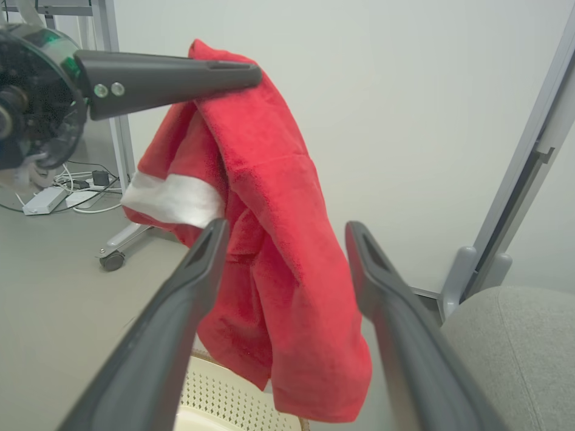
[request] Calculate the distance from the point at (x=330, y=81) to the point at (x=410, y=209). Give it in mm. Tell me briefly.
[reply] The distance from the point at (x=330, y=81) to the point at (x=410, y=209) is 348 mm.
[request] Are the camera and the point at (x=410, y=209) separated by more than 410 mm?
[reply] Yes.
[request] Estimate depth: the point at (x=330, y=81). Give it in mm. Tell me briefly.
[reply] The distance from the camera to the point at (x=330, y=81) is 630 mm.
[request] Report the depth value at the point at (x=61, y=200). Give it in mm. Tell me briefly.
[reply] The estimated depth of the point at (x=61, y=200) from the camera is 1164 mm.
